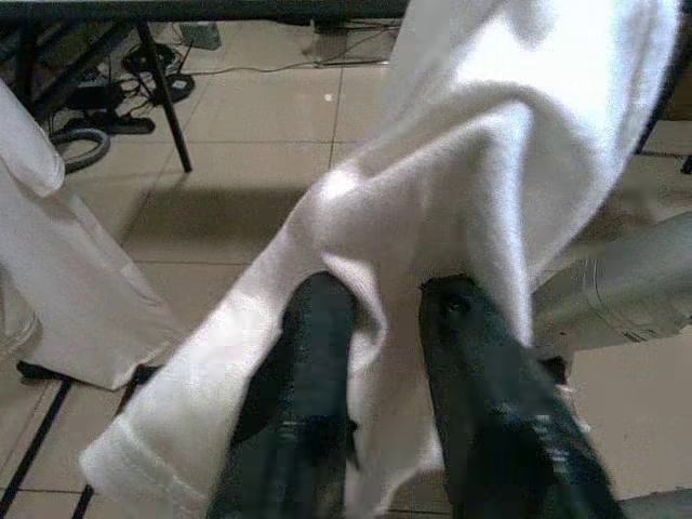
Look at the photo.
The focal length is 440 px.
The depth of point column 330, row 354 is 2.7 in.
The camera is separated from point column 507, row 274 by 3.0 in.
The 3D distance between point column 343, row 344 and point column 507, row 274 comes to 1.2 in.
In this image, the depth of point column 468, row 229 is roughly 3.1 in.
Measured from the camera, point column 343, row 344 is 2.8 in away.
The camera sees point column 28, row 164 at a depth of 21.5 in.
Along the depth axis, point column 108, row 281 lies beyond point column 115, row 450 by 27.0 in.
Taking depth into account, point column 330, row 354 and point column 28, row 164 are 25.1 in apart.
